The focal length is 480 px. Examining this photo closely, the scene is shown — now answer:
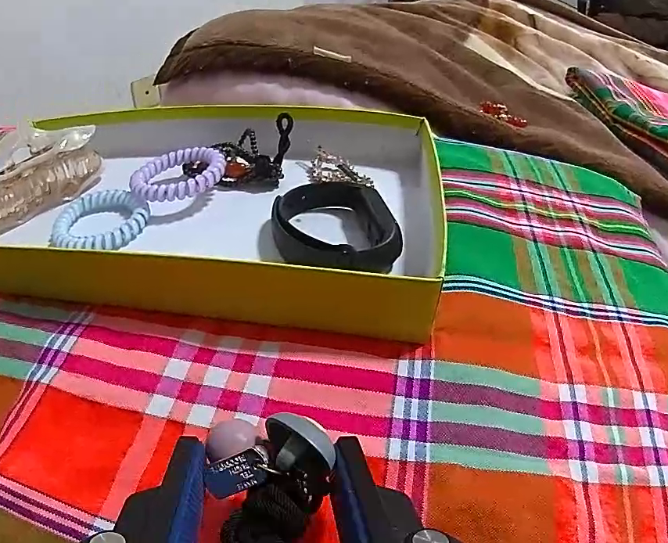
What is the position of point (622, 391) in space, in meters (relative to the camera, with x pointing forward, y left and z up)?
(0.167, -0.119, -0.044)

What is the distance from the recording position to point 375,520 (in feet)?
0.270

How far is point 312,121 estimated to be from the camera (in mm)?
286

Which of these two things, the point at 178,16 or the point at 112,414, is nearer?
the point at 112,414

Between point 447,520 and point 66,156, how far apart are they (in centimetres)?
26.3

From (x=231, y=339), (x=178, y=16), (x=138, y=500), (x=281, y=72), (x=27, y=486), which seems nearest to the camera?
(x=138, y=500)

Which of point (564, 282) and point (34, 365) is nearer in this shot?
point (34, 365)

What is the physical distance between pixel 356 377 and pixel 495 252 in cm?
10.6

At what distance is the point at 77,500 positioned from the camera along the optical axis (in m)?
0.124

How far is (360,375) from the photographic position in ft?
0.554

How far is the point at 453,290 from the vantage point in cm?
20.6

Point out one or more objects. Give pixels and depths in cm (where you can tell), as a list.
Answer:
- purple coil tie (178, 173)
- brown blanket (462, 56): 55.1 cm
- tag (257, 472): 10.7 cm
- black band (336, 228)
- yellow-green box (181, 283): 17.7 cm
- blue coil tie (99, 219)

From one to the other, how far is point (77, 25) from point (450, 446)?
3.766 ft

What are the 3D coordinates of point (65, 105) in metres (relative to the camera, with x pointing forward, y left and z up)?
(0.947, 0.601, 0.407)

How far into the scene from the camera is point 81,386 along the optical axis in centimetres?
15.8

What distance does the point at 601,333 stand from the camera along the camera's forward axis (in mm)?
191

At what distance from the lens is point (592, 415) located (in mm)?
157

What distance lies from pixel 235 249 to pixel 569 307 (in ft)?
0.516
